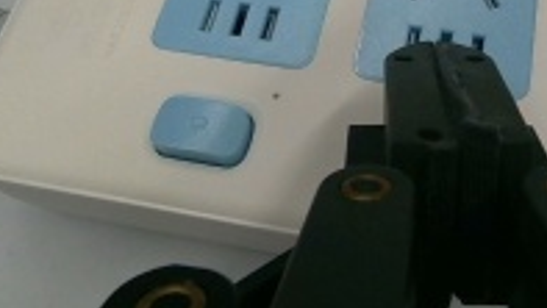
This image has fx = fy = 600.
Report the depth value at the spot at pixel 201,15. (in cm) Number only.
12.8
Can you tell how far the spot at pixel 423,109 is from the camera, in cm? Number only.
8.3
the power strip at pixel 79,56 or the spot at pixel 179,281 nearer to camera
spot at pixel 179,281
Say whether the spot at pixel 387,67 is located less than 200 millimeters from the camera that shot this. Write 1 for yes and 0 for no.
1
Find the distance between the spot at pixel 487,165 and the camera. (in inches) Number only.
3.0
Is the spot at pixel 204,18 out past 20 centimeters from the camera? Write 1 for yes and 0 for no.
0
